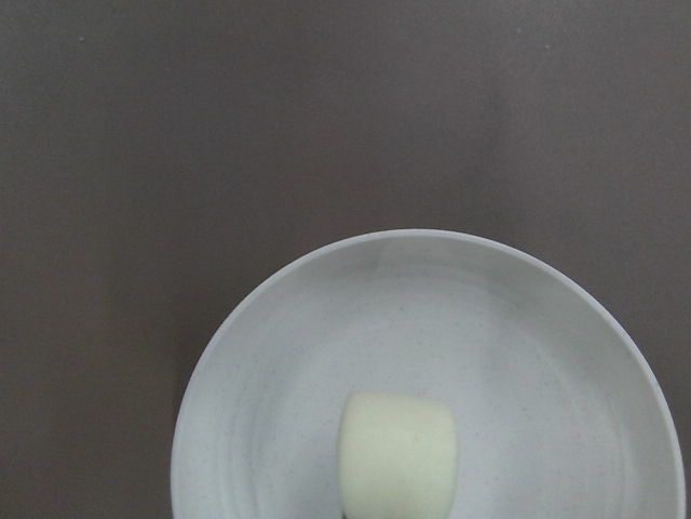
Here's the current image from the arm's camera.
the plate @ (269, 368) depth estimate (inches) = 8
